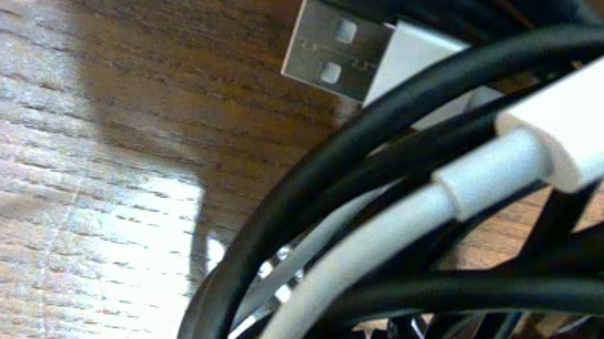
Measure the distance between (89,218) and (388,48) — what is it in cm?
5.5

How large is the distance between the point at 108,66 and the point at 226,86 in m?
0.016

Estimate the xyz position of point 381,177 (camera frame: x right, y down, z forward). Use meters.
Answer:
(0.011, 0.001, 0.068)

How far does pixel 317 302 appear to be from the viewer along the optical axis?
60 mm

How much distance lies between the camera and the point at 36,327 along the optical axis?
98 mm

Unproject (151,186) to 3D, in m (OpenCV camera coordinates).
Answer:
(-0.023, 0.003, 0.083)

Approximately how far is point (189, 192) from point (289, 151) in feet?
0.058

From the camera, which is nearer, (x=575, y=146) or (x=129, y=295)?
(x=575, y=146)

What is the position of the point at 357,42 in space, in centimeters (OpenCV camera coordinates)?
(0.8, -1.8, 6.9)

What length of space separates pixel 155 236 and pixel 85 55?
32 mm

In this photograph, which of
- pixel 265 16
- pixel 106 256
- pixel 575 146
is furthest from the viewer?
pixel 106 256

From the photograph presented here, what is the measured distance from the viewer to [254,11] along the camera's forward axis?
69 millimetres

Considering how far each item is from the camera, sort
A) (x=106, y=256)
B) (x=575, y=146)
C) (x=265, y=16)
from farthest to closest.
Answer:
(x=106, y=256), (x=265, y=16), (x=575, y=146)

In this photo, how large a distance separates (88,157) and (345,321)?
45mm

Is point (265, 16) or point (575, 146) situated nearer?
point (575, 146)

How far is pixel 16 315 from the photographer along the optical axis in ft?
0.313

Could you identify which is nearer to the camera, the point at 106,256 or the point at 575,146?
the point at 575,146

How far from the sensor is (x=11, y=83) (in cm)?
7.3

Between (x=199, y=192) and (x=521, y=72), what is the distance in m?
0.053

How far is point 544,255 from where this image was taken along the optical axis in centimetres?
6.4

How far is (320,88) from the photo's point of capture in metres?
0.074

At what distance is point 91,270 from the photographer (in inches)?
3.59

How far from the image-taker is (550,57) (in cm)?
6.0
